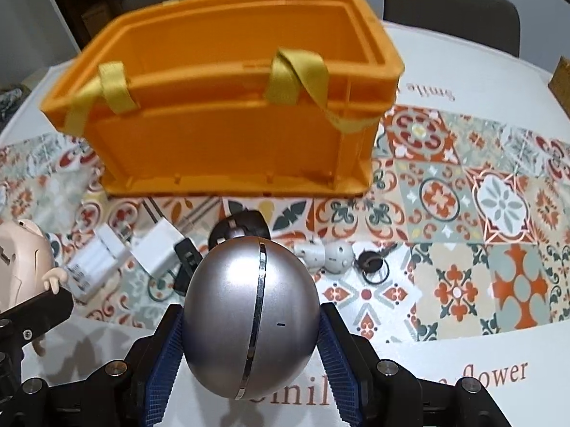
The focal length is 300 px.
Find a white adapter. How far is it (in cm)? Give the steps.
Pixel: (157, 250)
Edge pixels: (142, 267), (179, 231)
Size in the image = sqrt((179 - 142)^2 + (267 - 231)^2) = 52 px
Real size: about 4.7 cm
Depth = focal length * real size / size in the image = 300 * 4.7 / 52 = 27.1 cm
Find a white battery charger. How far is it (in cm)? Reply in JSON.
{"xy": [96, 265], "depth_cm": 27.7}
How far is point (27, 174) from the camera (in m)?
0.380
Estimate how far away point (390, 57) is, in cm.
16.0
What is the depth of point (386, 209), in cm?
27.0
